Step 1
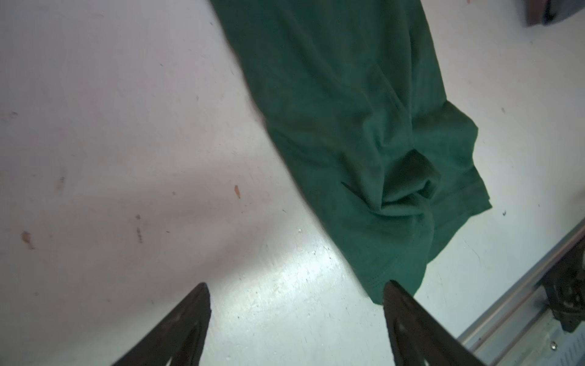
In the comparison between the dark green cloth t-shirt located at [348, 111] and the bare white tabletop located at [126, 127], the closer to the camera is the bare white tabletop.
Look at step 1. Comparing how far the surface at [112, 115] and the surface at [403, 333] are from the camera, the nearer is the surface at [403, 333].
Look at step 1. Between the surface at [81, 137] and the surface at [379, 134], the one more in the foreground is the surface at [81, 137].
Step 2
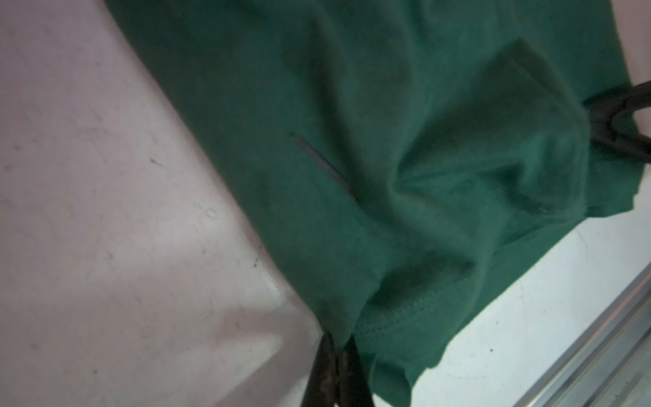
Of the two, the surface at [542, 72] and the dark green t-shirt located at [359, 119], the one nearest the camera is the dark green t-shirt located at [359, 119].
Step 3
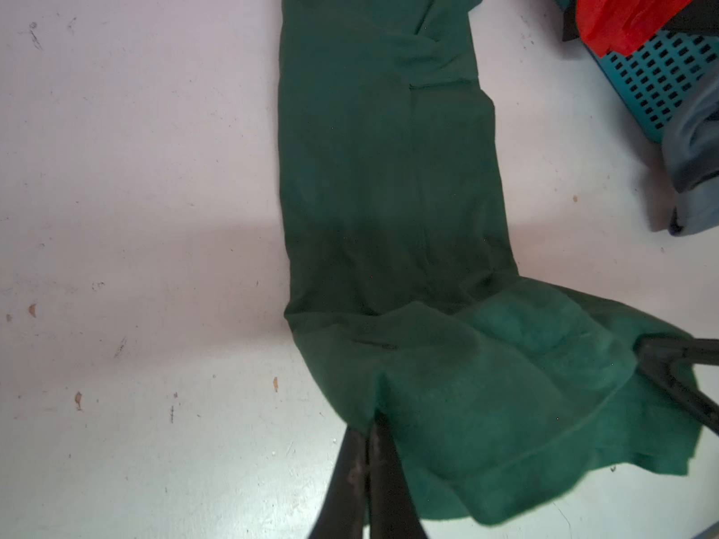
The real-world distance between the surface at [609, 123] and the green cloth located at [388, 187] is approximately 317 millimeters.
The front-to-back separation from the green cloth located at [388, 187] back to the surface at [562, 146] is 70 millimeters.
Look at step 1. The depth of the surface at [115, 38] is 141 millimeters.
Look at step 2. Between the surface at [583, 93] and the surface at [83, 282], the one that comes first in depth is the surface at [83, 282].
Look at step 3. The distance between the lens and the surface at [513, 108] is 341 millimeters.
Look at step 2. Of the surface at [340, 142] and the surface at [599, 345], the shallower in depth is the surface at [340, 142].
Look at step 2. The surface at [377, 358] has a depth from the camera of 108 millimeters.
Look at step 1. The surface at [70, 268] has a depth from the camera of 125 millimeters.
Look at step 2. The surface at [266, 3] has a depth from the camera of 76 millimeters.
